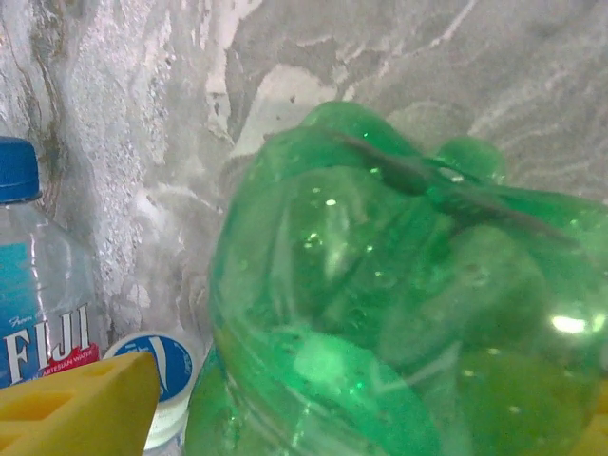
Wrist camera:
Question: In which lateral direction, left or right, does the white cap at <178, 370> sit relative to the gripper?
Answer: Left.

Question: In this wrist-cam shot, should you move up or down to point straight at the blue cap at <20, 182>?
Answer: Up.

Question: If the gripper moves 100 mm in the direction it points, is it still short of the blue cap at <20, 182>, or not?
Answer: Nope.

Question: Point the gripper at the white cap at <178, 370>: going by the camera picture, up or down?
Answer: Down.

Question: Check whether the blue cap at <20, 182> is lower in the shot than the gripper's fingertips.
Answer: Nope.

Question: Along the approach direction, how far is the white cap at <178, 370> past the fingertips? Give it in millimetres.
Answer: 41 mm.

